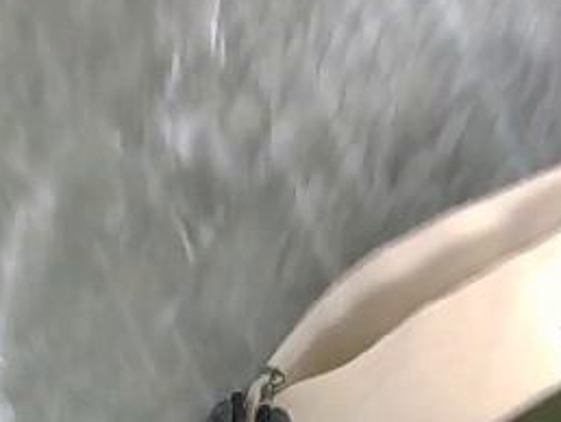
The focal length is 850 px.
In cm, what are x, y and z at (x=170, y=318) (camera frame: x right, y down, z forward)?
(-4.5, 4.4, 34.6)

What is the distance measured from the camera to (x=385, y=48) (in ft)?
1.296

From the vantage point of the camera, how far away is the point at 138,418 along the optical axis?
33.5cm

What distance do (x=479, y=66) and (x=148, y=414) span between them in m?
0.219

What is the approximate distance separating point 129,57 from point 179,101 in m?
0.027

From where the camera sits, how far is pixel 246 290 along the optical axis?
0.356m

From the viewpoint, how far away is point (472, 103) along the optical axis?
0.400 metres

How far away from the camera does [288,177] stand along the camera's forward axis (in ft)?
1.218

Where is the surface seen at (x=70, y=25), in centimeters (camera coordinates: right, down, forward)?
(-8.6, -7.5, 36.2)

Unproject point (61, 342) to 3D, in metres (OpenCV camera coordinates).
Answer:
(-0.086, 0.052, 0.334)

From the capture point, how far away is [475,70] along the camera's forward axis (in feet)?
1.325

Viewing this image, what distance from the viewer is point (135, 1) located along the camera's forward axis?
37.1 centimetres

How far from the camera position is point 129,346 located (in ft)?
1.116

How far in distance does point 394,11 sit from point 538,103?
3.16 inches

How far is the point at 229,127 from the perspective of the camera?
1.212 feet

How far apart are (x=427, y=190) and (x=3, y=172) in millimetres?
181

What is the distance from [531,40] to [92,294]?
0.237m

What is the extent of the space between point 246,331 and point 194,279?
3.1 centimetres
